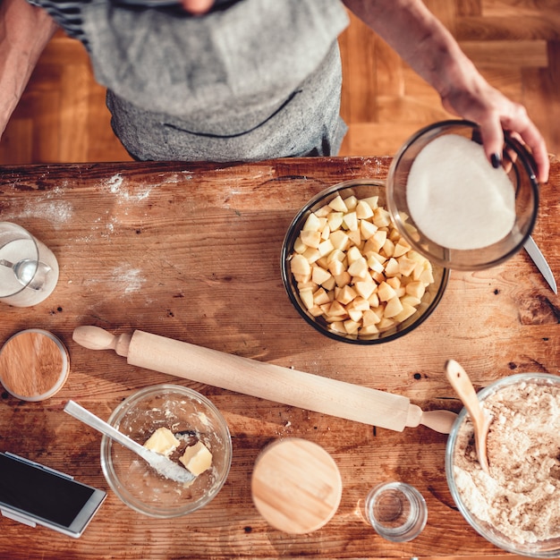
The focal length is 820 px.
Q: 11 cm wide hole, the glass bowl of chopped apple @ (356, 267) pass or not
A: no
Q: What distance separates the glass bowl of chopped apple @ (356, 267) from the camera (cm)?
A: That's 92.6 cm.
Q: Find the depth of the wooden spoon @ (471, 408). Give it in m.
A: It's roughly 0.902 m from the lens.
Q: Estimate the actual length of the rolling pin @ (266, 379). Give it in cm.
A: 44.7 cm end to end.
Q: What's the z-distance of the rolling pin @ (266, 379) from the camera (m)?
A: 0.941 m.
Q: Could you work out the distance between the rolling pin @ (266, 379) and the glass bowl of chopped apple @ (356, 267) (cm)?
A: It comes to 16.6 cm.
